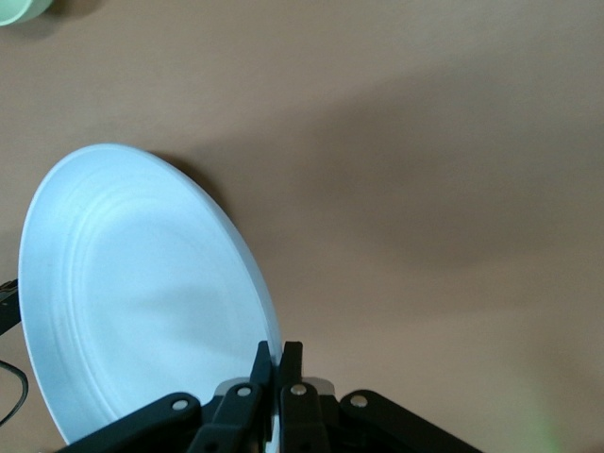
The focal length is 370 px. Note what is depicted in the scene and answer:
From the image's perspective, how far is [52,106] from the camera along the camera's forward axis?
0.424m

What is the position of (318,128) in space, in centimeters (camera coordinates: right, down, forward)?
(1.4, -10.2, 37.6)

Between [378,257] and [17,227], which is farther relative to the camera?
[17,227]

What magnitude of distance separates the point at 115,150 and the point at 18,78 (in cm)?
36.6

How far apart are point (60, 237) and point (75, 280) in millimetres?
30

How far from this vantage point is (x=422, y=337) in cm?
45.3

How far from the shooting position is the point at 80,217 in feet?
0.683

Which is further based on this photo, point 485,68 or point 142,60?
point 142,60

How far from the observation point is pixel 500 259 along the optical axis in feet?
1.282

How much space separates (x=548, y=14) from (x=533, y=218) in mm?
182

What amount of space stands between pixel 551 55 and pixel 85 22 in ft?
1.467

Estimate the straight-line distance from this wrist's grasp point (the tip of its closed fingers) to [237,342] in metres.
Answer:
0.032

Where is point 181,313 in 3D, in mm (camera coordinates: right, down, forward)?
(-68, 48, 203)

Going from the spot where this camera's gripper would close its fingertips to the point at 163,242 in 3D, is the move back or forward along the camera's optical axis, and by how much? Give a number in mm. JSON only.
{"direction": "forward", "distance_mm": 31}

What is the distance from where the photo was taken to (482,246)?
1.278 ft

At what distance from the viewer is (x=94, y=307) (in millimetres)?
229

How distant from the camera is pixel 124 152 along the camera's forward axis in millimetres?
174

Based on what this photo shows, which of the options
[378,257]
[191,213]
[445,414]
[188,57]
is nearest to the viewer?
[191,213]

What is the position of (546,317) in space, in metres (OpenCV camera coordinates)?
(0.273, 0.101, 0.407)

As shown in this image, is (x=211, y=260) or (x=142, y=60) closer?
(x=211, y=260)

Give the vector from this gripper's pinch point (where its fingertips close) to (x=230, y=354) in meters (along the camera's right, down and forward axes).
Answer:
(-0.027, 0.006, 0.025)

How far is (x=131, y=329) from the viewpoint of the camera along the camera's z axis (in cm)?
22.2

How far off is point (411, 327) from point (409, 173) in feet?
0.641

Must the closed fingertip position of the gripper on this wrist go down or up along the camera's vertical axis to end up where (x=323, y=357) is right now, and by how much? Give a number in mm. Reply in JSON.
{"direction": "down", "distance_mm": 115}

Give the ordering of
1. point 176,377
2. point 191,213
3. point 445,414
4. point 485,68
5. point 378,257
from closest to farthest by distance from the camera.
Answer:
point 191,213 → point 176,377 → point 485,68 → point 378,257 → point 445,414

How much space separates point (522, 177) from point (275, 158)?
0.819 ft

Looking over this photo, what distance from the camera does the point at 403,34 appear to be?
0.325m
